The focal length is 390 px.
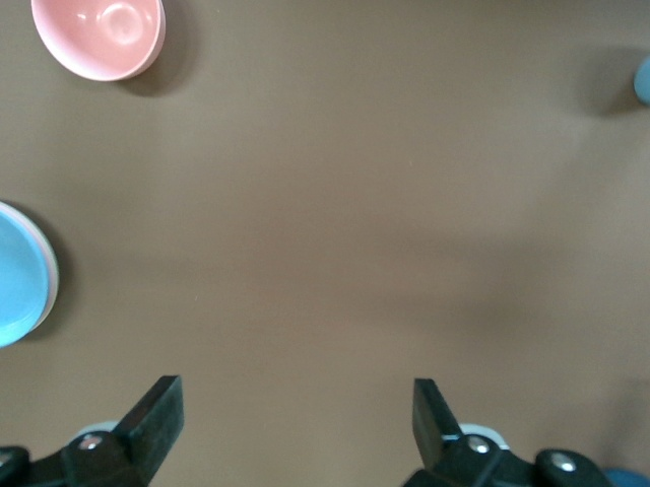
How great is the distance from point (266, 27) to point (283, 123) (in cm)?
10.9

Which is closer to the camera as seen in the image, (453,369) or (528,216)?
(528,216)

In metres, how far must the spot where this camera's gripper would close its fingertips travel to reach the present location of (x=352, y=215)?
0.355

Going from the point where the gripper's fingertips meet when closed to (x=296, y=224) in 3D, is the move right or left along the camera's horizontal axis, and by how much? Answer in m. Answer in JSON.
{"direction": "left", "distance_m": 0.030}

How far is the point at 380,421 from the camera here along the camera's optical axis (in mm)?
570

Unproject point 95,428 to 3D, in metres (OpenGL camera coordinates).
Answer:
(-0.352, -0.280, -0.592)

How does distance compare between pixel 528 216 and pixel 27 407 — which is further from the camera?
pixel 27 407

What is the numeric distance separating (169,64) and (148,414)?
0.460m

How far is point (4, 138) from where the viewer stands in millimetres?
494

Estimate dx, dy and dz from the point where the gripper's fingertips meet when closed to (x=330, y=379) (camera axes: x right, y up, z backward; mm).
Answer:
(15, -131, -392)

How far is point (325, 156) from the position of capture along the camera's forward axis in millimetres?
488

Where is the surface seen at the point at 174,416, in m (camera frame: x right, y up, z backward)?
(-0.056, -0.063, -0.143)

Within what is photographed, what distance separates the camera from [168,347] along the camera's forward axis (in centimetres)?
55.3

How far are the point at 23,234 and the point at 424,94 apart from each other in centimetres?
52.6

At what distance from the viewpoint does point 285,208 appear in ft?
1.653

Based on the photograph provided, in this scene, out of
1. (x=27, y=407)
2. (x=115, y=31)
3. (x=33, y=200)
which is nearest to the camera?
(x=115, y=31)

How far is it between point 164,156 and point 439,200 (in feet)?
1.155

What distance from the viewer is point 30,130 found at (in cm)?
49.1

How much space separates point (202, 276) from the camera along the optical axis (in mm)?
528

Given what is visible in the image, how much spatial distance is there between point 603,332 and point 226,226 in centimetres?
52.8

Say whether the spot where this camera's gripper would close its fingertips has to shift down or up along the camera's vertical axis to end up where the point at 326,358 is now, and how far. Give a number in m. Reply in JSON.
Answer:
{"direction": "down", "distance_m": 0.099}

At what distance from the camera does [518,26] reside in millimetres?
449

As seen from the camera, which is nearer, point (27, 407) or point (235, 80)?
point (235, 80)

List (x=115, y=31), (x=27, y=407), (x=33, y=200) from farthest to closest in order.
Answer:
(x=27, y=407) > (x=33, y=200) > (x=115, y=31)

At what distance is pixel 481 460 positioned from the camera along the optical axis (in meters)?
0.098

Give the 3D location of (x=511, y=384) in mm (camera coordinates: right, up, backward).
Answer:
(260, -197, -553)

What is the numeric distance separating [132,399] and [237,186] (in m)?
0.355
